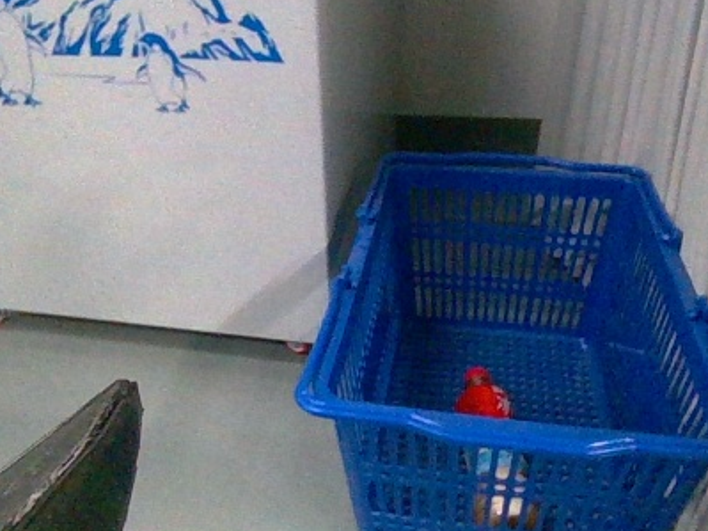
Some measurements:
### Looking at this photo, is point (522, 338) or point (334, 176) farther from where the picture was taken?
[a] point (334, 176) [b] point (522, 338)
b

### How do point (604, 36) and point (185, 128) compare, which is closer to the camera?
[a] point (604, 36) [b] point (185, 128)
b

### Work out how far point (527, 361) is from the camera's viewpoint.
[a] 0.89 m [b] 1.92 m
a

